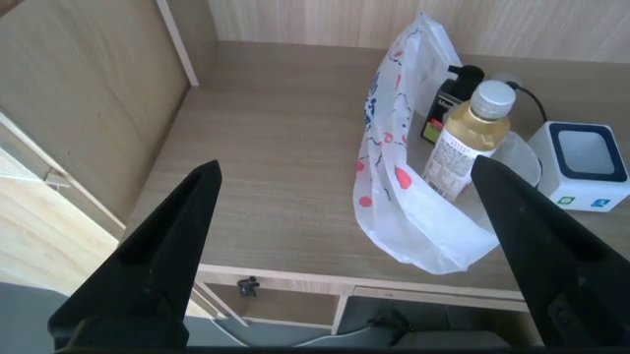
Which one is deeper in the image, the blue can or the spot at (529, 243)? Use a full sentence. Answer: I can't spot any blue can.
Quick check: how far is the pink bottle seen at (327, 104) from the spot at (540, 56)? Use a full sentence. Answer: This image doesn't seem to have a pink bottle in it.
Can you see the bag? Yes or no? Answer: yes
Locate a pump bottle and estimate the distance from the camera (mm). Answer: (451, 98), 440 millimetres
